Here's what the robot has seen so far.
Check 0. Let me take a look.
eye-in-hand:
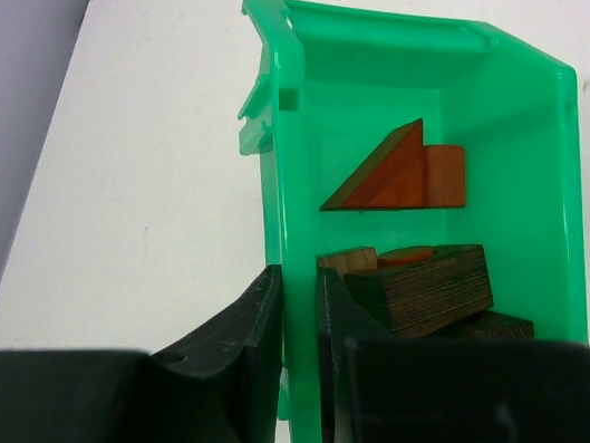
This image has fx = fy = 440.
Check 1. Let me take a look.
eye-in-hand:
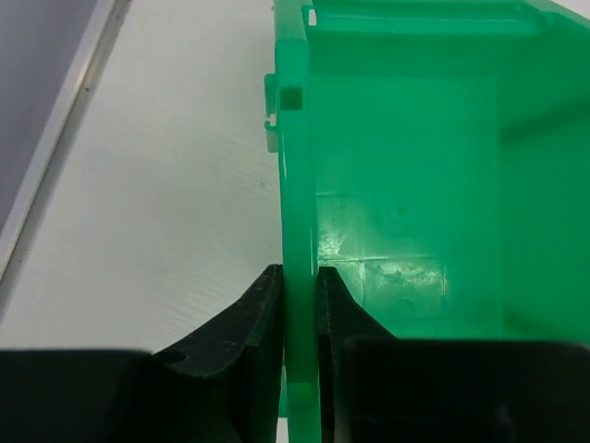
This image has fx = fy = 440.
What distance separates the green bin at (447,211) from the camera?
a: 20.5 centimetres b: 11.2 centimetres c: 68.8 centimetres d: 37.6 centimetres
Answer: a
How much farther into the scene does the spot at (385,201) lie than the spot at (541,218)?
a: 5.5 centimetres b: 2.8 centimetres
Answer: b
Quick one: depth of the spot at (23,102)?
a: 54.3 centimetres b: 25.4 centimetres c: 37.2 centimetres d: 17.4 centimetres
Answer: b
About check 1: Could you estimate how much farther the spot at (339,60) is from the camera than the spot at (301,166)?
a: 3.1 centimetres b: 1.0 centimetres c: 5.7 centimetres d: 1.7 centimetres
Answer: c
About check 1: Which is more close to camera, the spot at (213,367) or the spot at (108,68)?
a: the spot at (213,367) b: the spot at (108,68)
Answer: a
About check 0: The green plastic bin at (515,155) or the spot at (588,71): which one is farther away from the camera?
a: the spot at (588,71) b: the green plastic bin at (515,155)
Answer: a
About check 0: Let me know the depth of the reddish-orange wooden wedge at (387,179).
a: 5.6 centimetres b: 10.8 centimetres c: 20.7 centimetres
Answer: c
